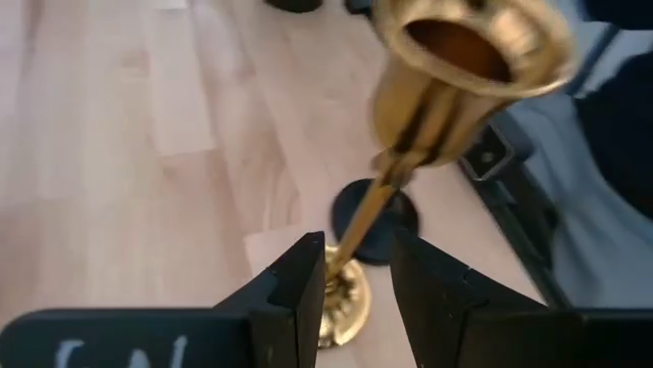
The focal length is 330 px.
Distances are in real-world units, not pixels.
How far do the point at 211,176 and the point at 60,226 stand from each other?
0.321ft

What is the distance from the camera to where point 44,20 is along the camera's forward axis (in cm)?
30.0

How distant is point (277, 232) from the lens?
0.232 metres

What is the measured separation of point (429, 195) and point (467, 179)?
0.044 meters

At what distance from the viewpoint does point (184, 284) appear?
204 mm

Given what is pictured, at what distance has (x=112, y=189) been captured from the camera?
0.747 ft

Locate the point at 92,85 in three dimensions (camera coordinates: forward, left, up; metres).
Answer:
(0.272, 0.197, 0.084)

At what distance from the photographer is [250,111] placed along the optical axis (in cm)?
28.5

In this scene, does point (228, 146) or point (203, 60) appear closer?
point (228, 146)

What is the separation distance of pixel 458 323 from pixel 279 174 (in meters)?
0.209

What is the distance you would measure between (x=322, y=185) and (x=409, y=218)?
7.0cm

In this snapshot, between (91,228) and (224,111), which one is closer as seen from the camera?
(91,228)

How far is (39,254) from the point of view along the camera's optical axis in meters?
0.199

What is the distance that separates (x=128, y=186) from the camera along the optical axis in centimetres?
23.1

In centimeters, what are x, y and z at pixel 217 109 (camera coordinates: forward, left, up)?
(28.1, 9.5, 6.6)

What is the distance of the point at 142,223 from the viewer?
219 millimetres

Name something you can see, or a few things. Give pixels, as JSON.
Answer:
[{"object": "thin stem", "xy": [356, 230]}]

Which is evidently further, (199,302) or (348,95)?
(348,95)
